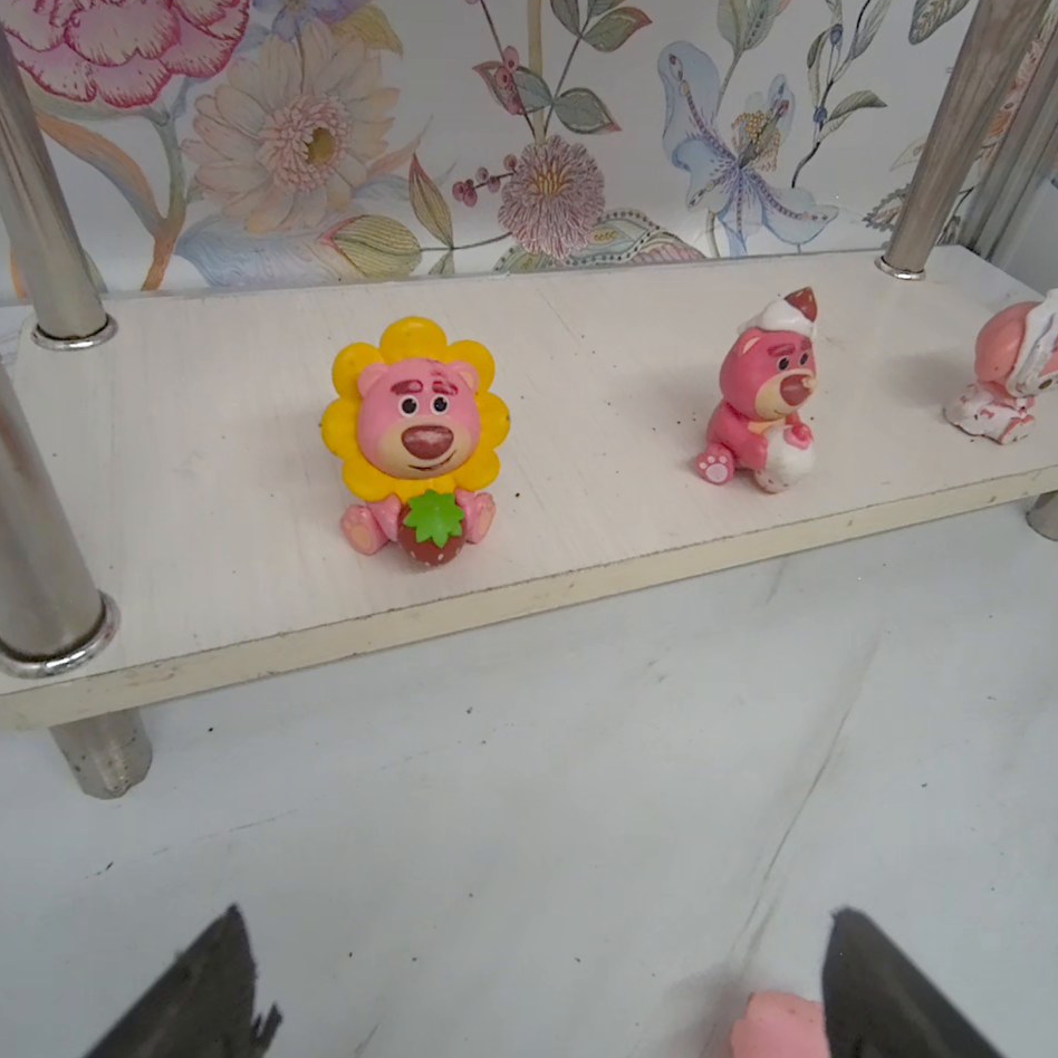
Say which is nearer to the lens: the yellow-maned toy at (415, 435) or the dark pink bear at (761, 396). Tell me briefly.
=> The yellow-maned toy is the nearer one.
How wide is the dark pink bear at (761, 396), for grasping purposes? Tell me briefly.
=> That'd be about 33 mm.
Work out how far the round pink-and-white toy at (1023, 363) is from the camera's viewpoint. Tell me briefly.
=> Roughly 312 mm from the viewpoint.
